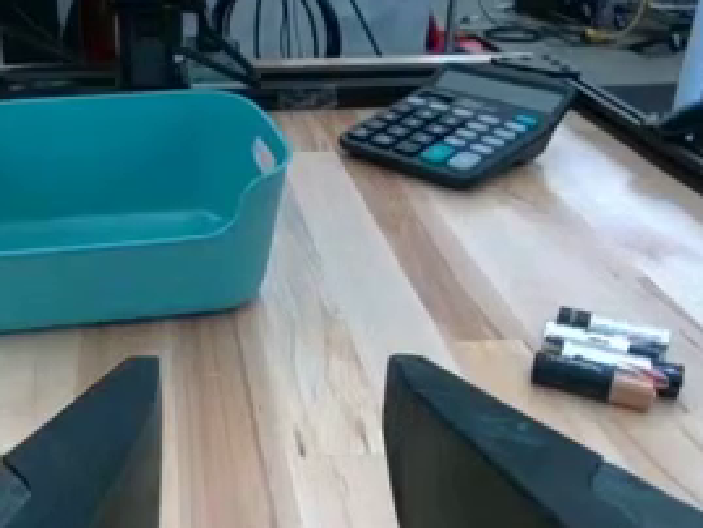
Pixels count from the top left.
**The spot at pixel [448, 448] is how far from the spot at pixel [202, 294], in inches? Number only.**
13.3

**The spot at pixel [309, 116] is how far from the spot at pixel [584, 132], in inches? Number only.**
9.0

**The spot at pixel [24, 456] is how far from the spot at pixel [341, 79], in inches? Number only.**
29.9

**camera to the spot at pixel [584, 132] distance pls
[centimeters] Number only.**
75.5

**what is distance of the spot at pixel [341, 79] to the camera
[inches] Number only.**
31.9

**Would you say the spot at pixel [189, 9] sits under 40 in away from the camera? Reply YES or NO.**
YES

